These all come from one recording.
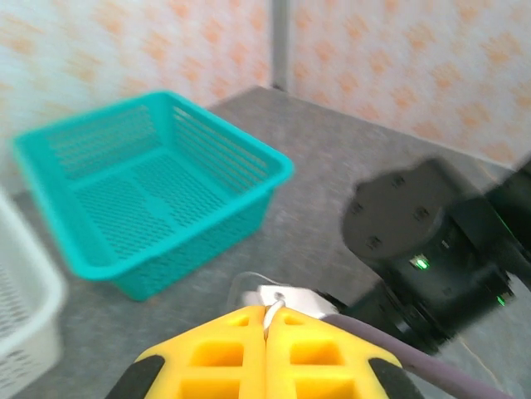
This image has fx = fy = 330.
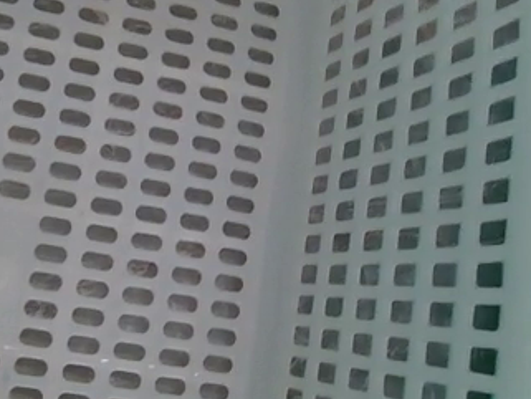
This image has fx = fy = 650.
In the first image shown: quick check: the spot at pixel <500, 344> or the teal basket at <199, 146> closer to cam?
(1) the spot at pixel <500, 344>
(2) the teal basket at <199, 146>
(1)
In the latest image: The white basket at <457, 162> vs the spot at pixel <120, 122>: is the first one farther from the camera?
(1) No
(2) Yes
(1)
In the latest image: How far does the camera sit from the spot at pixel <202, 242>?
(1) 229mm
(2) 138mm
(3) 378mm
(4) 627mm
(1)
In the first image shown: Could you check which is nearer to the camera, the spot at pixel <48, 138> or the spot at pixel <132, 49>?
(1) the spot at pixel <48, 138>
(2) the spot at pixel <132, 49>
(1)
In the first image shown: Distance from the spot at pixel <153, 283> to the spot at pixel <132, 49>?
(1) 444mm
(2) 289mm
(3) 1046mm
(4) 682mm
(1)
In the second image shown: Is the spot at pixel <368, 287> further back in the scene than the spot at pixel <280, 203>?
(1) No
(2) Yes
(1)
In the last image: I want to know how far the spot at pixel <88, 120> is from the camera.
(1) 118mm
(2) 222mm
(2)
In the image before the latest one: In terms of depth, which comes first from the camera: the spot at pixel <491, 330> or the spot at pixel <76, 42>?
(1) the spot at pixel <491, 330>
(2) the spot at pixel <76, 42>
(1)
